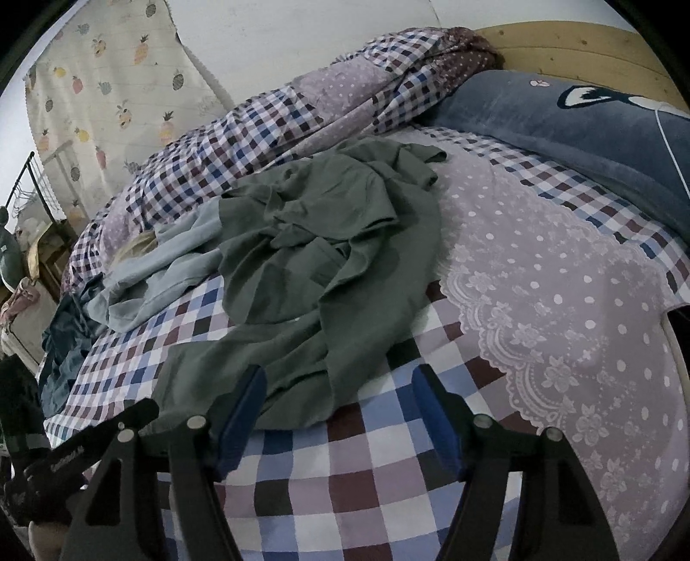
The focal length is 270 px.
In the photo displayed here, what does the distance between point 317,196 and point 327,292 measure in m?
0.18

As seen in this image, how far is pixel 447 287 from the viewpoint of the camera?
0.724 ft

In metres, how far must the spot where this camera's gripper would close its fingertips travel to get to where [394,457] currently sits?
0.06

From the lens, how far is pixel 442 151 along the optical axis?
16.70 inches

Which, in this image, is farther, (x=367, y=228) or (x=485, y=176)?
(x=485, y=176)

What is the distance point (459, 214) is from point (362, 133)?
1.633 ft

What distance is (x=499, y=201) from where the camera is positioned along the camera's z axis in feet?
0.96

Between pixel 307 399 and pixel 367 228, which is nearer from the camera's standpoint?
pixel 307 399

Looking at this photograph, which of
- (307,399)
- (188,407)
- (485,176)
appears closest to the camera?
(307,399)

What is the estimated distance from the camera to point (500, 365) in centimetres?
14.6

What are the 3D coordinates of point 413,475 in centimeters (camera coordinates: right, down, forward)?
(3.9, 9.4, 11.6)

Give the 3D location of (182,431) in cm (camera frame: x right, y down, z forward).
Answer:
(-4.8, 4.0, 6.4)

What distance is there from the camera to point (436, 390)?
0.09 m

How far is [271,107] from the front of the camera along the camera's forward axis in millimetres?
572

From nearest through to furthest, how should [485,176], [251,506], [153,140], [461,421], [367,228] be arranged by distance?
1. [461,421]
2. [251,506]
3. [367,228]
4. [485,176]
5. [153,140]

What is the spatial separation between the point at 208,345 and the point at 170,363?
5.1 cm

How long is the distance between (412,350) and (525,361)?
0.275 ft

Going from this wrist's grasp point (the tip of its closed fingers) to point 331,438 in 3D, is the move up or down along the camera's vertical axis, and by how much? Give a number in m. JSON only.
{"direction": "down", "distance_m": 0.049}

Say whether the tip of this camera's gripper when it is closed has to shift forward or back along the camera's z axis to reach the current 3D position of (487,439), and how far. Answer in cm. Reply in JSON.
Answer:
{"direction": "back", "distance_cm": 6.6}

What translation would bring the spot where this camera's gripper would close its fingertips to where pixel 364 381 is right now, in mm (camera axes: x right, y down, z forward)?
(15, 19, 47)

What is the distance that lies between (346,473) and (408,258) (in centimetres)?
18.9

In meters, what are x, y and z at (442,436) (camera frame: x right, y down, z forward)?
(0.033, 0.044, 0.074)

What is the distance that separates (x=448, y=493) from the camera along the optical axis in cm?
10.2

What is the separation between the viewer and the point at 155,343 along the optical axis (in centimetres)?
27.9

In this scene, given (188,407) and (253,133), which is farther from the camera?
(253,133)

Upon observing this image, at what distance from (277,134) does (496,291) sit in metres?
0.63

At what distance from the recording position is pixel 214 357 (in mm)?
226
